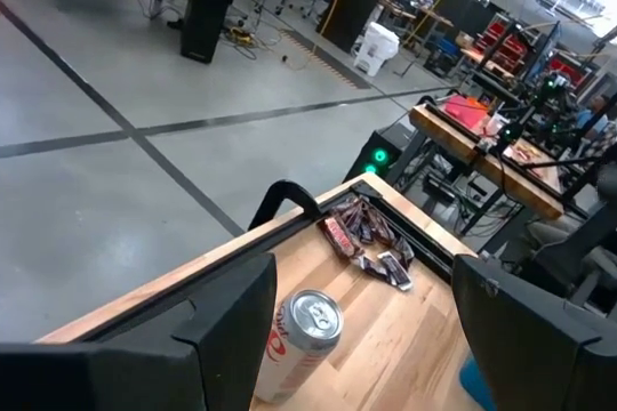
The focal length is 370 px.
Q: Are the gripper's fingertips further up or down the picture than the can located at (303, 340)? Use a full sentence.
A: In the picture, the gripper's fingertips appear further up.
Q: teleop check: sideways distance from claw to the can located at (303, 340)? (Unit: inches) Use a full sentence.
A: With respect to the gripper tips, the lateral displacement of the can located at (303, 340) is 1.5 in to the left.
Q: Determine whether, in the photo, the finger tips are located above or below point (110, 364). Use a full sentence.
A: The finger tips appear above point (110, 364) in the photo.
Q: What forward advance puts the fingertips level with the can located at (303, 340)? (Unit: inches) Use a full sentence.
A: The approach depth from the fingertips to the can located at (303, 340) is about 6.7 in.
